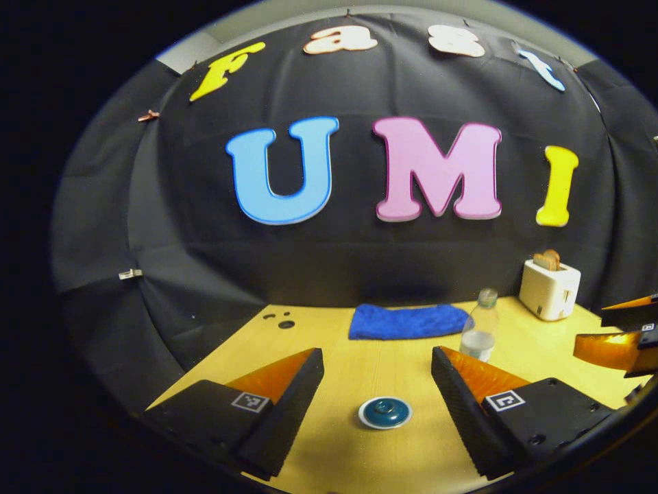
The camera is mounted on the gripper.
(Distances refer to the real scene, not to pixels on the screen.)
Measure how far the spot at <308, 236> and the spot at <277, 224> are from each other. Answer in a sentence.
The distance from the spot at <308, 236> to the spot at <277, 224> is 0.094 m.
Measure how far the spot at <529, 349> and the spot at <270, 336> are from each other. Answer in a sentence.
The distance from the spot at <529, 349> to the spot at <270, 336> is 0.699 m.
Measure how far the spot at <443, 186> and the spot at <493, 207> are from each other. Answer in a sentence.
The distance from the spot at <443, 186> to the spot at <493, 207> is 0.162 m.
